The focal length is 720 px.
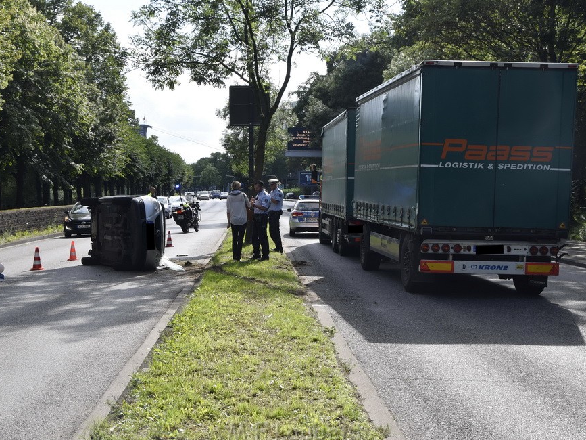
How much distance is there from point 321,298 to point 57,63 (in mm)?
30355

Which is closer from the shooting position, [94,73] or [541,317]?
[541,317]

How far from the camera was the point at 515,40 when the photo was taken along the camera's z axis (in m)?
28.0

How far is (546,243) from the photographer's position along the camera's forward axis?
37.1ft

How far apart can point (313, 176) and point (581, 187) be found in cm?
1701

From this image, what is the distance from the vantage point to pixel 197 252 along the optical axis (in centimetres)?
2044

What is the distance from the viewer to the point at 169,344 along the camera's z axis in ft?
23.9

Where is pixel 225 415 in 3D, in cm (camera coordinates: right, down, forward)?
(-46, 133, 493)

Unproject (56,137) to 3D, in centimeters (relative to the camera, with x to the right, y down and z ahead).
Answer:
(-1311, -455, 4006)

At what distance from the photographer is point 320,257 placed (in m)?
18.7

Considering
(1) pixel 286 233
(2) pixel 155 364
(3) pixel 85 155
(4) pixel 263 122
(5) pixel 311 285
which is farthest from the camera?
(3) pixel 85 155

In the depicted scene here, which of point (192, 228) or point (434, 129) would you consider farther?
point (192, 228)

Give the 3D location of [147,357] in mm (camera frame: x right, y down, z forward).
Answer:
(-1364, 1285, 6781)

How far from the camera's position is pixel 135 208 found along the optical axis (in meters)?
14.8

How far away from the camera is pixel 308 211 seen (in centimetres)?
2783

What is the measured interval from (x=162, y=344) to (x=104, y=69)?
161 ft

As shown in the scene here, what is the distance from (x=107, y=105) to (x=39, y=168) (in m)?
10.3

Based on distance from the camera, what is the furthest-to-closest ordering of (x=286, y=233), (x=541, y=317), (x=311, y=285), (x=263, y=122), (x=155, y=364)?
1. (x=286, y=233)
2. (x=263, y=122)
3. (x=311, y=285)
4. (x=541, y=317)
5. (x=155, y=364)

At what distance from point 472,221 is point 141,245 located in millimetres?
6972

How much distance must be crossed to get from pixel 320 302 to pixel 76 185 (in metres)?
55.0

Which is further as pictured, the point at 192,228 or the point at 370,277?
the point at 192,228

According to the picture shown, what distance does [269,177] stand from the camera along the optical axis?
71.0ft

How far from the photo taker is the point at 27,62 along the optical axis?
35371mm
